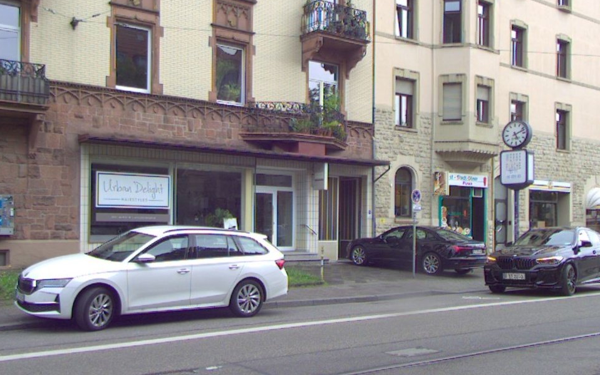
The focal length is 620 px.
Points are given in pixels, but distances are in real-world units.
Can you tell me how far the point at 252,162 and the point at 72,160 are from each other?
21.5 ft

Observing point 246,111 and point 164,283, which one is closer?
point 164,283

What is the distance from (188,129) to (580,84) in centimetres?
2366

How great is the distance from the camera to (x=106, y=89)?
1765 centimetres

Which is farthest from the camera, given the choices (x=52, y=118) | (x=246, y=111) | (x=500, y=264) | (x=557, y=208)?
(x=557, y=208)

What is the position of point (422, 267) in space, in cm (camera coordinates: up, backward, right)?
(-243, -1961, 377)

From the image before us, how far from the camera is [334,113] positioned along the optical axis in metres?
22.9

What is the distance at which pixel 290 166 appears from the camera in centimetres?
2259

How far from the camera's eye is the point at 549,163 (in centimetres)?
3207

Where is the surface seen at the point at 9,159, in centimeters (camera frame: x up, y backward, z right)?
(74, -1593, -780)

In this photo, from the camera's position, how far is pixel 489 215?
28654 mm

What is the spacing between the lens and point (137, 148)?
18245 mm

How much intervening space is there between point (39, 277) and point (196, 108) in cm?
1148

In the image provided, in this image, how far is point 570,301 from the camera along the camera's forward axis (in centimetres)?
1269

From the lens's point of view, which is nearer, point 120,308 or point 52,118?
point 120,308

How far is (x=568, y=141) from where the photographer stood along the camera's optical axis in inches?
1310

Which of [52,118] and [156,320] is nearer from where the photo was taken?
[156,320]

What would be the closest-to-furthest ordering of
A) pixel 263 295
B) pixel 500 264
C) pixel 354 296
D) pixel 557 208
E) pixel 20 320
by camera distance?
pixel 20 320 < pixel 263 295 < pixel 354 296 < pixel 500 264 < pixel 557 208

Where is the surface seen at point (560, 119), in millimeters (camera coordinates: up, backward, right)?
(3289, -33235, 13241)

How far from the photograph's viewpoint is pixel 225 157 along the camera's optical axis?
20.2 m

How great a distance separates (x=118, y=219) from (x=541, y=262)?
45.0 feet

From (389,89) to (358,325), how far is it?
17208 millimetres

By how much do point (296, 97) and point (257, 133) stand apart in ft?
7.91
